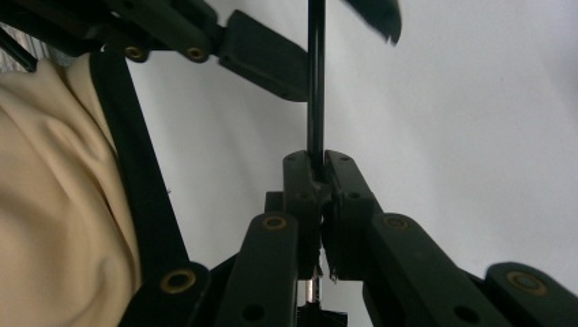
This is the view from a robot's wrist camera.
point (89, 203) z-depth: 29.1 cm
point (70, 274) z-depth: 28.4 cm
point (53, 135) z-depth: 30.6 cm
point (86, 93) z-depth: 32.9 cm
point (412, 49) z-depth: 18.3 cm
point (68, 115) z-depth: 31.8 cm
